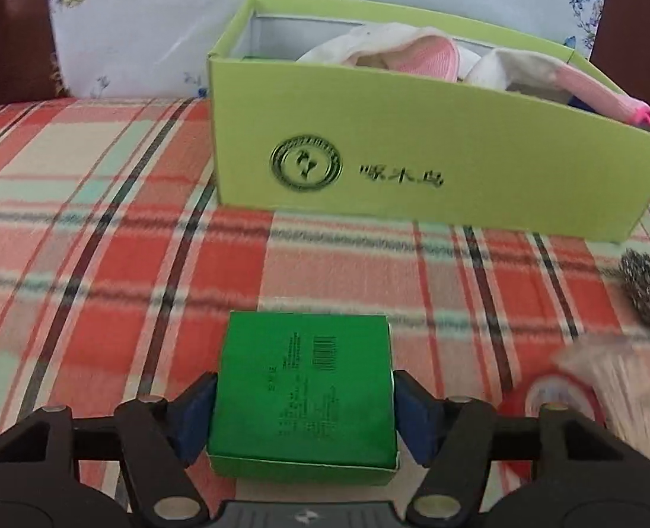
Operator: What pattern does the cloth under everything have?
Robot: Plaid
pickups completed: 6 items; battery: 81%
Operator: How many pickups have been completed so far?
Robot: 6 items
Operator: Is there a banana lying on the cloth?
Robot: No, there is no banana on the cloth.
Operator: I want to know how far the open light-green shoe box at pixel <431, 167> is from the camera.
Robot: 22.1 cm
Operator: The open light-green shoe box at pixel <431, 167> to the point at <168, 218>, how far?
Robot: 14.2 cm
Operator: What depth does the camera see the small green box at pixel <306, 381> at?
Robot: 13.2 cm
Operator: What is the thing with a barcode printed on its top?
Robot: A small green box
